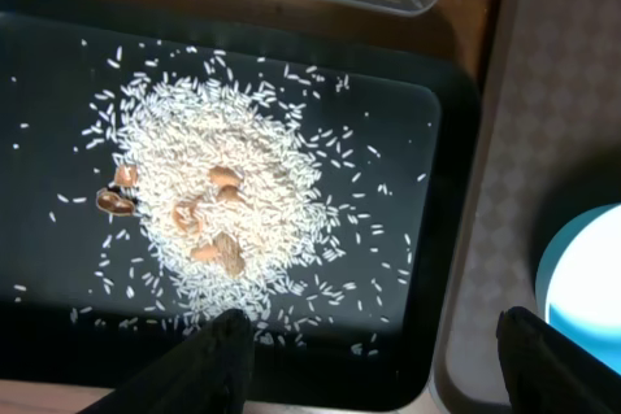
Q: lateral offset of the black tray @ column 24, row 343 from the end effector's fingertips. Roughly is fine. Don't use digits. Left: one hundred eighty-eight millimetres.
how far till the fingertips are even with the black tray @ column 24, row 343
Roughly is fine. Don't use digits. Ninety-three millimetres.
